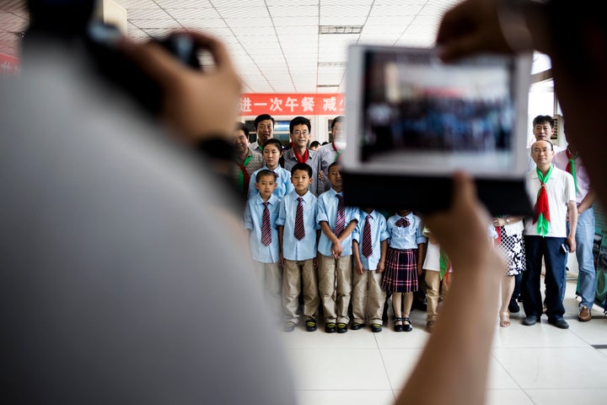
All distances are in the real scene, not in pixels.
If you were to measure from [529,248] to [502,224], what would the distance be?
43 cm

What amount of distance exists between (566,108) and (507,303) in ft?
12.1

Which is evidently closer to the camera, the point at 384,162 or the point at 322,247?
the point at 384,162

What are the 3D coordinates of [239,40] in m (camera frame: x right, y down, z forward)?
(-0.94, -2.37, 7.03)

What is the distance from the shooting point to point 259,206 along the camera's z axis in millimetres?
3623

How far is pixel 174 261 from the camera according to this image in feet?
0.81

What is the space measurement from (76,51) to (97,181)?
83mm

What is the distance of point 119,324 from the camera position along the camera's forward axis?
0.24m

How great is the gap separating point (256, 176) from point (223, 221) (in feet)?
11.6

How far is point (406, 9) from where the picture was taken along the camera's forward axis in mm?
5656

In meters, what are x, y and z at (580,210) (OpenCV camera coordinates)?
(2.22, 0.06, 3.84)

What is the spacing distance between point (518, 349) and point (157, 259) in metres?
3.47

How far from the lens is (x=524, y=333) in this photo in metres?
3.52

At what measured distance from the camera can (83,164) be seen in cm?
24

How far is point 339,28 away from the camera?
21.3ft

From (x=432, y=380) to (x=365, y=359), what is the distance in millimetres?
2822

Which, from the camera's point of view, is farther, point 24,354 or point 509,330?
point 509,330

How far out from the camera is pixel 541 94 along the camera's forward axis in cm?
605

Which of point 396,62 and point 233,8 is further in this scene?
point 233,8

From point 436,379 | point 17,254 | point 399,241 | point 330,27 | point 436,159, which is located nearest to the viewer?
point 17,254

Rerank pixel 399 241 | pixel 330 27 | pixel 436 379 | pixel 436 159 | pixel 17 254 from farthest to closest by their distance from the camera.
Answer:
pixel 330 27 > pixel 399 241 > pixel 436 159 > pixel 436 379 > pixel 17 254

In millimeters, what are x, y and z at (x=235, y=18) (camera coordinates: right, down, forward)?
(-832, -2259, 5863)

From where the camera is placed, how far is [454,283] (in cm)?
45
